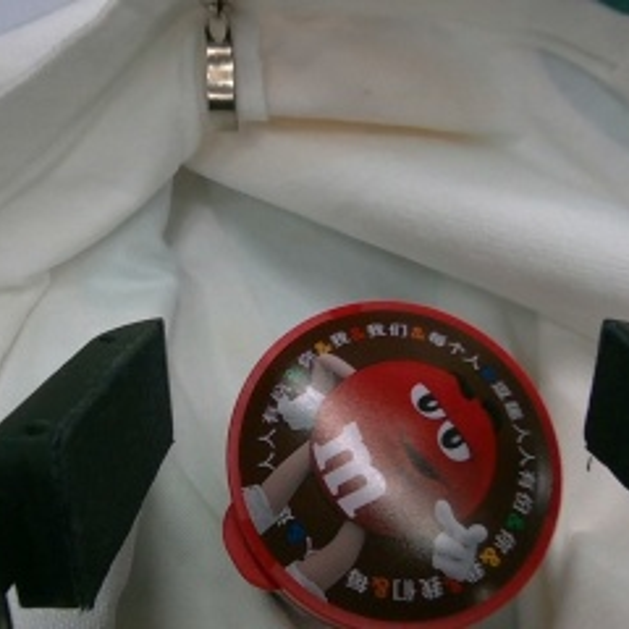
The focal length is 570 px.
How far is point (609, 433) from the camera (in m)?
0.091
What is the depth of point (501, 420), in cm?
10.9
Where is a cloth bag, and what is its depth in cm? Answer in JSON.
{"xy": [543, 166], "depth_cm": 17.4}
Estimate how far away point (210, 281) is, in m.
0.201
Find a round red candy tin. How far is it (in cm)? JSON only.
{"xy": [397, 457], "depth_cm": 10.4}
